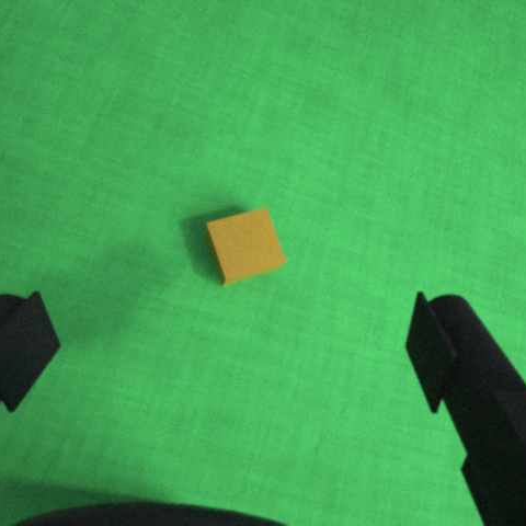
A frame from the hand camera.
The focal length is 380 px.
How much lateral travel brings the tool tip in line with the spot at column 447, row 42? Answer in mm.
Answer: 148 right
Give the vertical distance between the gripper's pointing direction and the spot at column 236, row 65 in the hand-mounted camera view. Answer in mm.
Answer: 55 up
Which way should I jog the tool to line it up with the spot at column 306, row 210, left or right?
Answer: right
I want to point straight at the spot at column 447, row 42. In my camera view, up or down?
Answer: up
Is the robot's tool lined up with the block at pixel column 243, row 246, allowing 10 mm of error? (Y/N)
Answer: N
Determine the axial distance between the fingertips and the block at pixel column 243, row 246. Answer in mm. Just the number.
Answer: 93
